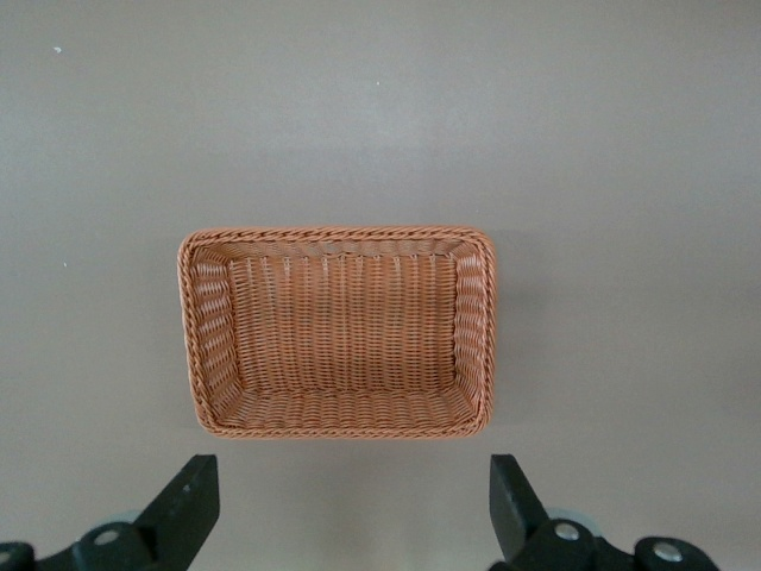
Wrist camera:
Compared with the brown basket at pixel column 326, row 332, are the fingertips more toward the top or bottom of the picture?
Bottom.
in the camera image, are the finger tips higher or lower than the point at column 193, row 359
Lower.
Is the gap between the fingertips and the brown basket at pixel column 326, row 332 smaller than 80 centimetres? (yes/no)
Yes.
